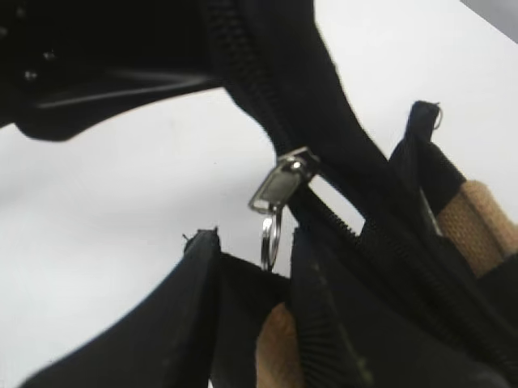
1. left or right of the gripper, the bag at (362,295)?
Right
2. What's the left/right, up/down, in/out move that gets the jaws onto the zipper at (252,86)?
Left by 0.1 centimetres; up by 5.6 centimetres; back by 1.3 centimetres
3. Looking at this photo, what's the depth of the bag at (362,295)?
8.4 centimetres
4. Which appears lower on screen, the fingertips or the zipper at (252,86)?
The fingertips
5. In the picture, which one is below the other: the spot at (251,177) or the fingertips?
The fingertips
